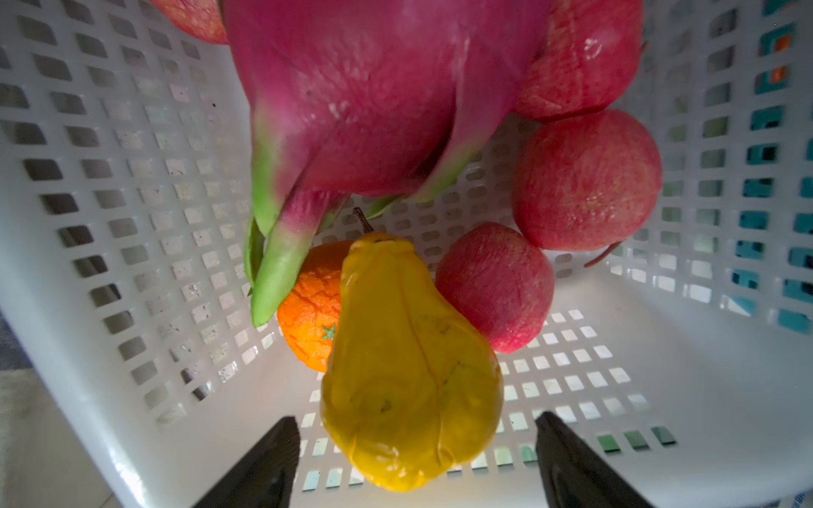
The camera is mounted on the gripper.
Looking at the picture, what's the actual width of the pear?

2 inches

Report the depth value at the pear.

4 inches

